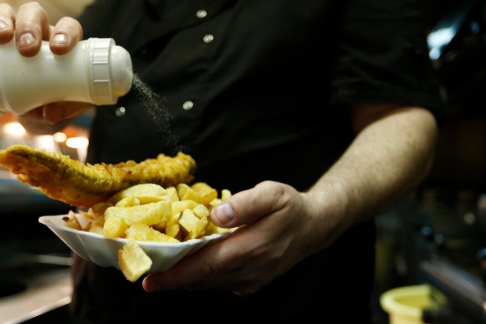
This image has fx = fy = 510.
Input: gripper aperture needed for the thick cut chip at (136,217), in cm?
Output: about 1.8 cm
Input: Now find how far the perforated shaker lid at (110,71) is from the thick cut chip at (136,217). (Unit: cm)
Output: about 14.7 cm
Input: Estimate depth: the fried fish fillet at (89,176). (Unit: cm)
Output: about 52.9 cm
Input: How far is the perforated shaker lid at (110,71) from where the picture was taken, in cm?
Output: about 46.0 cm
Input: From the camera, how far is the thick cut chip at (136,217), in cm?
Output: about 51.0 cm
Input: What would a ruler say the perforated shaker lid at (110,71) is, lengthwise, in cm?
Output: about 6.0 cm
